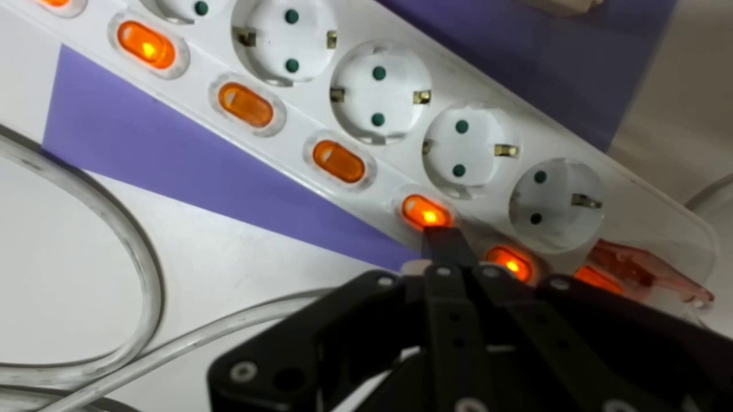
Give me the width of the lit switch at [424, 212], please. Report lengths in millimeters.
I'd say 12mm.
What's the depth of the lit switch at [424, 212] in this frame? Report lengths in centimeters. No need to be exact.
It's roughly 17cm from the lens.
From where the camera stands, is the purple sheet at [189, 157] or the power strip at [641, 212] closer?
The power strip sits closer.
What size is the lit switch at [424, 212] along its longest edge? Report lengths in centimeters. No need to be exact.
Approximately 2cm.
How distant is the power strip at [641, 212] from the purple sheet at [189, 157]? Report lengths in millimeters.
Roughly 202mm in a straight line.
